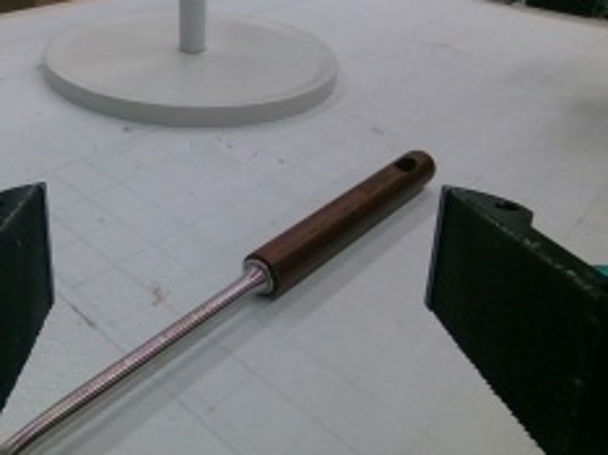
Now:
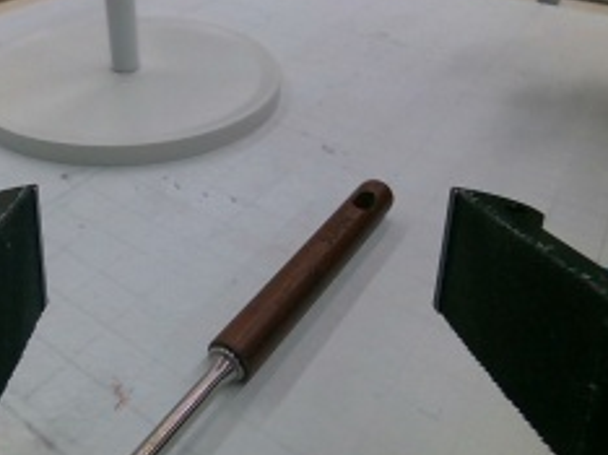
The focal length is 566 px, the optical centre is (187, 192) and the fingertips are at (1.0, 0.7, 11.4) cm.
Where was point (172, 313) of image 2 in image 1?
[213, 240]
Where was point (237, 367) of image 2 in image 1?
[268, 280]
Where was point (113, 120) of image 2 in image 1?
[176, 88]
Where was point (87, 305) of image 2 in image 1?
[136, 227]
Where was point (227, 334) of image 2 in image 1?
[263, 250]
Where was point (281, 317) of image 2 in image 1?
[315, 245]
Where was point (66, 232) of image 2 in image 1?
[123, 171]
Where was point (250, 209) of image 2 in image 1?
[296, 169]
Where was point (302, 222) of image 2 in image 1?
[343, 184]
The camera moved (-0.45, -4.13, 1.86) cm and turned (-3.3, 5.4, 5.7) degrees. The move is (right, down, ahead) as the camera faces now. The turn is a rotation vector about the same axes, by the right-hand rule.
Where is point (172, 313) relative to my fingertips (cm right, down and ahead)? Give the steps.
In image 1: (213, 240)
Lens distortion: small
Without the rotation = (213, 240) rotated by (3.3, -5.4, -5.7) degrees = (163, 207)
Disparity in y = 207 − 313 = -106 px
Pixels from centre = 207 − 192 = 15 px
Depth = (focal length × move down − pixels from centre × move ahead) ÷ disparity = (566 × (-4.13) − 15 × 1.86) ÷ (-106) = (-2337.58 − 27.9) ÷ (-106) = -2365.48 ÷ (-106) = 22.3 cm
Right of the camera = (x − centre x) × depth ÷ focal length = (172 − 187) × 22.3 ÷ 566 = -0.6 cm
Down from the camera = (y − centre y) × depth ÷ focal length = (313 − 192) × 22.3 ÷ 566 = 4.8 cm
From the fingertips = (right, down, depth) − fingertips = (-0.6, 4.8, 22.3) − (1.0, 0.7, 11.4) = (-1.6, 4.1, 10.9) cm
Between the fingers? no
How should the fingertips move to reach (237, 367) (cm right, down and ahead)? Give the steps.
In image 1: (268, 280)
Lens distortion: small
Without the rotation = (268, 280) rotated by (3.3, -5.4, -5.7) degrees = (220, 241)
Disparity in y = 241 − 367 = -126 px
Pixels from centre = 241 − 192 = 49 px
Depth = (focal length × move down − pixels from centre × move ahead) ÷ disparity = (566 × (-4.13) − 49 × 1.86) ÷ (-126) = (-2337.58 − 91.14) ÷ (-126) = -2428.72 ÷ (-126) = 19.3 cm
Right of the camera = (x − centre x) × depth ÷ focal length = (237 − 187) × 19.3 ÷ 566 = 1.7 cm
Down from the camera = (y − centre y) × depth ÷ focal length = (367 − 192) × 19.3 ÷ 566 = 6.0 cm
From the fingertips = (right, down, depth) − fingertips = (1.7, 6.0, 19.3) − (1.0, 0.7, 11.4) = (0.7, 5.3, 7.9) cm
Between the fingers? no
